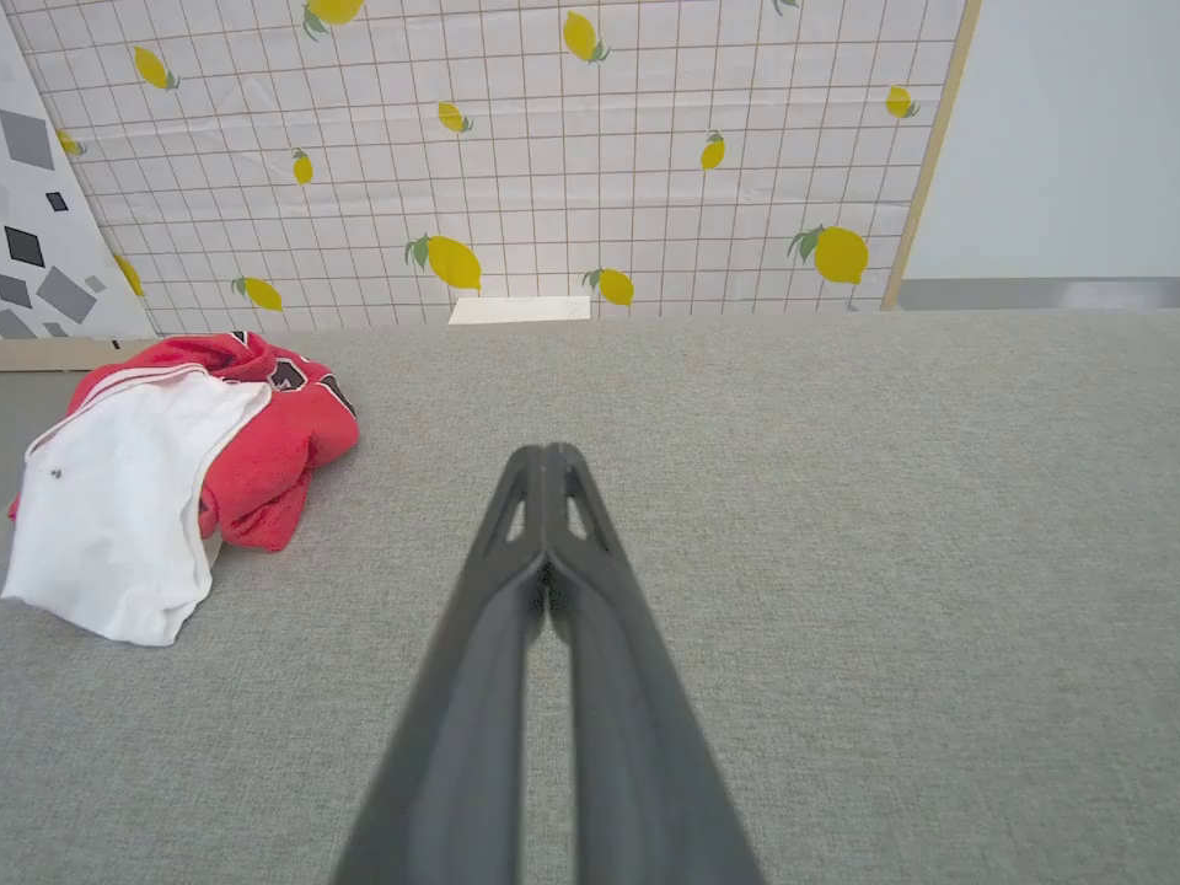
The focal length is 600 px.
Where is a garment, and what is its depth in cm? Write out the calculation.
Pixel: (171, 478)
Edge pixels: (83, 627), (167, 366)
Span in pixels = √((167 − 83)² + (627 − 366)²) = 274 px
Physical span ≈ 12.2 cm
Distance = focal length × physical span / span in pixels = 600 × 12.2 / 274 = 26.7 cm
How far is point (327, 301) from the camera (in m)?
1.012
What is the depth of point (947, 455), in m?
0.292
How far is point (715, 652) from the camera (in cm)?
22.1
